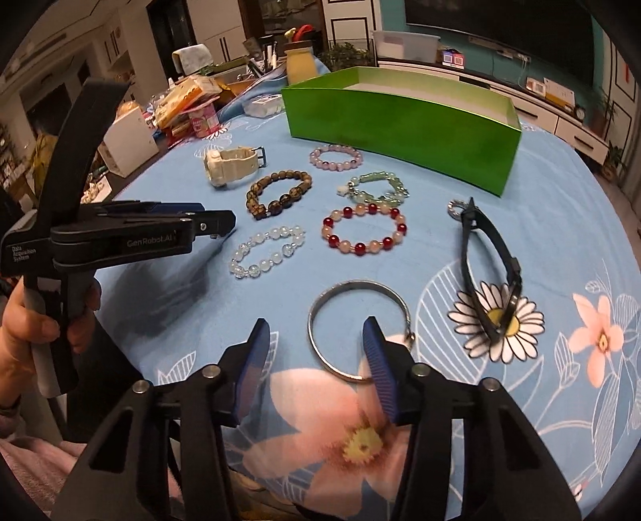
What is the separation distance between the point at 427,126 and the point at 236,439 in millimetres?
281

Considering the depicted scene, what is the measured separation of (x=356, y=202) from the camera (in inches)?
8.00

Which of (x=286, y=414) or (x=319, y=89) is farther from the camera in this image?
(x=319, y=89)

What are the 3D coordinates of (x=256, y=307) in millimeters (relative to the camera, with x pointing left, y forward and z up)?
(39, 152, -30)

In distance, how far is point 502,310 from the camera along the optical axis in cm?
12.4

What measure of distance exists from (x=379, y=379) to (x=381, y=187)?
0.172 m

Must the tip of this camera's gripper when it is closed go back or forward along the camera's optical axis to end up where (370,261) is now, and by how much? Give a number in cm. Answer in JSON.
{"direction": "forward", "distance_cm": 3.4}

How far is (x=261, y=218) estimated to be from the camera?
0.674 ft

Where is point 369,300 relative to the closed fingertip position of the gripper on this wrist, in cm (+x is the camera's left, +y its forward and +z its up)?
(-3.0, 1.6, 1.3)

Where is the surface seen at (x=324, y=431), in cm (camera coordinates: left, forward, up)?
(-0.4, 10.1, -8.5)

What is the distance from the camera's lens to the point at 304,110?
26.1 cm

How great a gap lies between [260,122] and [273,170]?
0.196m

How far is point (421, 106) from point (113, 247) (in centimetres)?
25.3

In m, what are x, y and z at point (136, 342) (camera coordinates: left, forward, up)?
(0.137, 0.142, -0.061)

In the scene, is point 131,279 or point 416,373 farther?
point 131,279

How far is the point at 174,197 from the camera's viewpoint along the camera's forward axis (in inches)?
10.19

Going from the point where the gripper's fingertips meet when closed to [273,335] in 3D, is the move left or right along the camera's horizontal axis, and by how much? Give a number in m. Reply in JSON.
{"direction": "left", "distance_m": 0.027}

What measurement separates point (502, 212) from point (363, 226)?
13.6cm

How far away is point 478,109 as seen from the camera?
271mm

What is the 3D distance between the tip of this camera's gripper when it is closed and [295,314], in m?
0.022

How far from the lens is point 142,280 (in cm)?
18.1

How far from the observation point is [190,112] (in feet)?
1.130

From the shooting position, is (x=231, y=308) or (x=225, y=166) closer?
(x=231, y=308)

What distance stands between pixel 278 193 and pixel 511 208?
22.9 centimetres

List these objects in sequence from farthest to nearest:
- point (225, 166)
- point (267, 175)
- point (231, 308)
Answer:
1. point (267, 175)
2. point (225, 166)
3. point (231, 308)

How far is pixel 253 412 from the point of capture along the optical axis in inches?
4.34

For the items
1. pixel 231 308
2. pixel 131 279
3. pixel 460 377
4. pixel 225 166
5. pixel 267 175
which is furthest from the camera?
pixel 267 175
